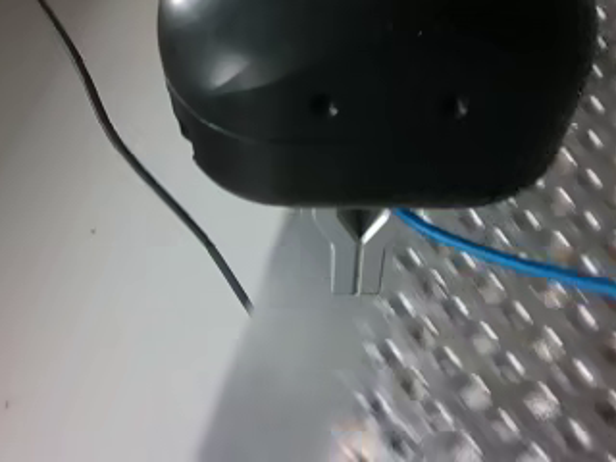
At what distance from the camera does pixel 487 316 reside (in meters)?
0.202

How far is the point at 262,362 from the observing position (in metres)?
0.221

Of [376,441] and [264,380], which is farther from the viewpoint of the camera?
[264,380]

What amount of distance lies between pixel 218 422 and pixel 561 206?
0.150 metres

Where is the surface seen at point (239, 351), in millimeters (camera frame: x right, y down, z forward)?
(-27, 47, 227)

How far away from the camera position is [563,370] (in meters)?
0.184

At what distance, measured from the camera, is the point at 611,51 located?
25.5 centimetres

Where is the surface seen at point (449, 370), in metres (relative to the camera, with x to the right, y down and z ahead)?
(0.048, 0.047, 0.195)

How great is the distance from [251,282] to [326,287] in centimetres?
4.0

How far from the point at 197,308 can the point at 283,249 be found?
0.151ft

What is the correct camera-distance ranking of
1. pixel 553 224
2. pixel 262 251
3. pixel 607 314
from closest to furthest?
pixel 607 314 < pixel 553 224 < pixel 262 251

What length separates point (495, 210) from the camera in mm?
227

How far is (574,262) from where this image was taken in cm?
20.4

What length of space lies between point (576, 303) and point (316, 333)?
0.092 metres

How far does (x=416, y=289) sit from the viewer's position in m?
0.218

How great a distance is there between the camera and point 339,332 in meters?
0.218

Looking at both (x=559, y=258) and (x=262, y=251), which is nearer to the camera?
(x=559, y=258)

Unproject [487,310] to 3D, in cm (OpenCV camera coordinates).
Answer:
(6.3, 2.8, 20.4)

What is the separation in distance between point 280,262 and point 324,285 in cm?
2.5

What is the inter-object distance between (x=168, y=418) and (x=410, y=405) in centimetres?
9.7

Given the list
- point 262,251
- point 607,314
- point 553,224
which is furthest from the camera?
point 262,251

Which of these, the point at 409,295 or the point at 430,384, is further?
the point at 409,295

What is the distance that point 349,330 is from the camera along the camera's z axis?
217 millimetres
